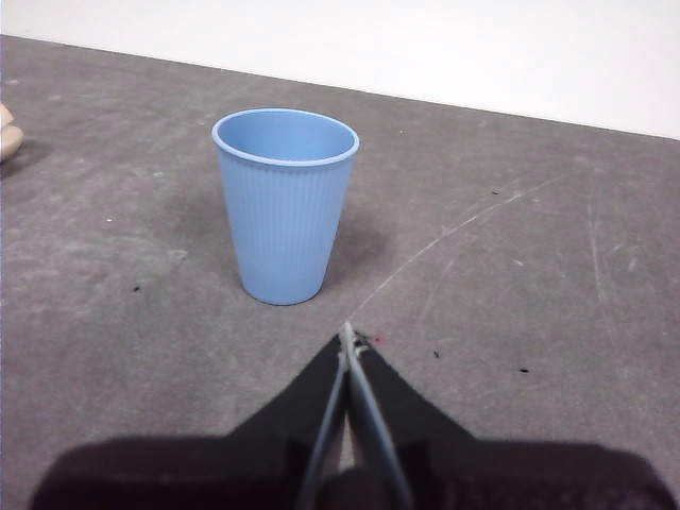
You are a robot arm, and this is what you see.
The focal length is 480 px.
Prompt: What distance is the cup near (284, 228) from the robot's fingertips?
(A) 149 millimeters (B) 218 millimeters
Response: (A)

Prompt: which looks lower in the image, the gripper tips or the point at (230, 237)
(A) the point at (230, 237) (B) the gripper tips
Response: (B)

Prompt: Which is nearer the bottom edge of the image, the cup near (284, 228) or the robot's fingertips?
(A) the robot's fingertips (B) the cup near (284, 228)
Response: (A)

